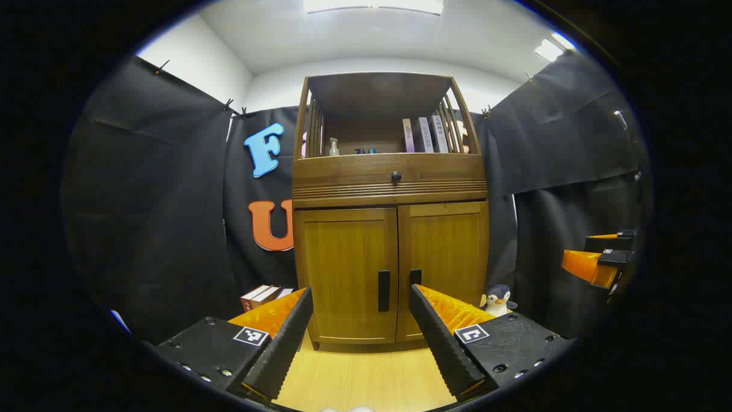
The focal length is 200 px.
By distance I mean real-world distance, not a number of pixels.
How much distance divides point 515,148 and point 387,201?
36.93 inches

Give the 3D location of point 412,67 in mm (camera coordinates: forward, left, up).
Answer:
(1189, -396, 1322)

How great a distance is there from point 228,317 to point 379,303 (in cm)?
85.7

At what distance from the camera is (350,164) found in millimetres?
463

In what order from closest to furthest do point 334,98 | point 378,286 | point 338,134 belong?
point 378,286 < point 334,98 < point 338,134

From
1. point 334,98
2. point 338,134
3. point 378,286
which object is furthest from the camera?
point 338,134

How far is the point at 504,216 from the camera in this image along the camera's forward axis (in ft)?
3.112

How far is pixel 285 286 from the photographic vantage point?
86.1cm

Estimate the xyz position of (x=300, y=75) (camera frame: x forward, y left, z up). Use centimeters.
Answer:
(118.5, 53.6, 123.4)

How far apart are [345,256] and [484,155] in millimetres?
1035

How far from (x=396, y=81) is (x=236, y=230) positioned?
1.057 metres

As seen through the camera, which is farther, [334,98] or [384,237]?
[334,98]

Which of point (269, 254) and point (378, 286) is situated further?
point (269, 254)

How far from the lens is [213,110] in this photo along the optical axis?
673 mm

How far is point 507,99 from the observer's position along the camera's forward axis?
72.8cm

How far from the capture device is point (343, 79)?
54.0 cm

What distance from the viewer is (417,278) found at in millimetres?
438

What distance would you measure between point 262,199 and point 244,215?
0.139 metres

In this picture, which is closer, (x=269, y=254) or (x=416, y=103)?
(x=416, y=103)

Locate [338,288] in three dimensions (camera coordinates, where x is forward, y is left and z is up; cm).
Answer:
(45.0, 7.0, -24.0)

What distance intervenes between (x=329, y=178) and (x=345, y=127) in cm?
49.4

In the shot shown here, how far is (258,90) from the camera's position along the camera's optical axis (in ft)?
3.813

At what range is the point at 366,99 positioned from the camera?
67.1cm
